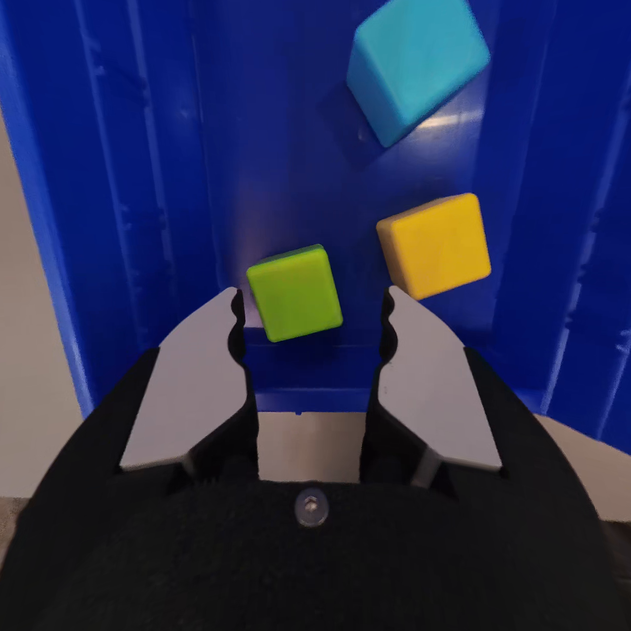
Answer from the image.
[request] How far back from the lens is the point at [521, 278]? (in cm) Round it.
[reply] 17cm
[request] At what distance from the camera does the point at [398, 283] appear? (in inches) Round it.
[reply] 6in
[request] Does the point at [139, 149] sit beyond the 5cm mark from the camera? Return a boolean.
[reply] true
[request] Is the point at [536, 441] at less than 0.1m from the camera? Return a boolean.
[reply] true
